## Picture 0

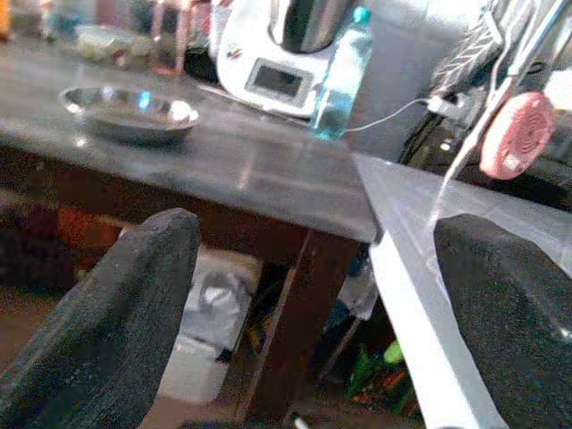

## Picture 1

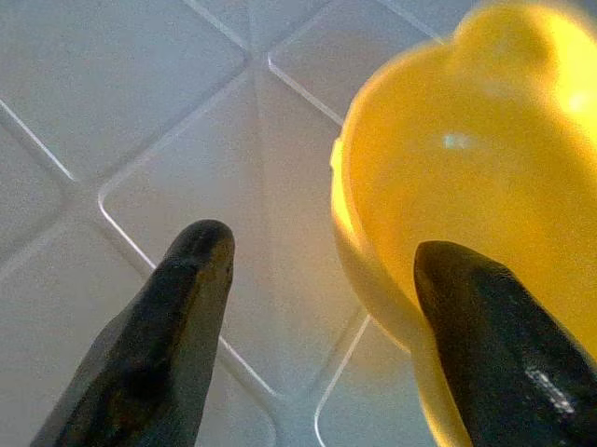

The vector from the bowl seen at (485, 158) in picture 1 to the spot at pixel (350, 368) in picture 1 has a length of 0.096 m.
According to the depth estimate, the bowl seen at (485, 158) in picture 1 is 0.149 m from the camera.
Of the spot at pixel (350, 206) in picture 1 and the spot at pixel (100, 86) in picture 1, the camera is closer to the spot at pixel (350, 206) in picture 1.
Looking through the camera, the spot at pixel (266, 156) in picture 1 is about 0.157 m away.
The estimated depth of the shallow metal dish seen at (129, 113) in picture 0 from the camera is 0.475 m.
